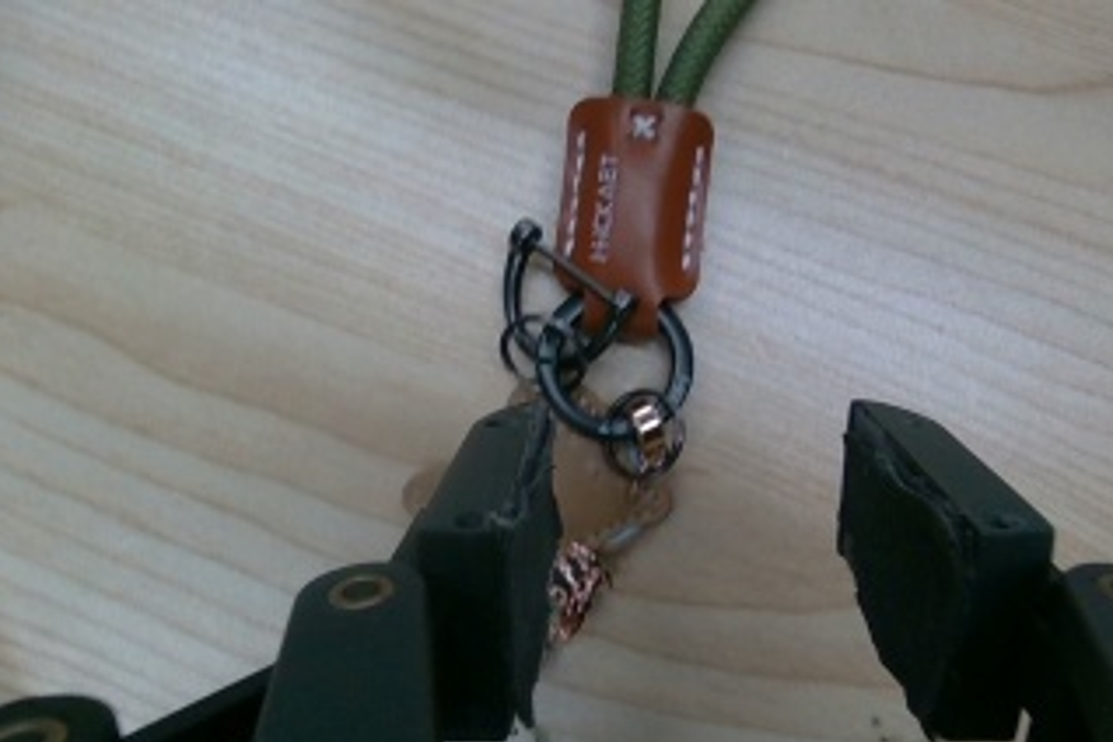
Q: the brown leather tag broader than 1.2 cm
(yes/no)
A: yes
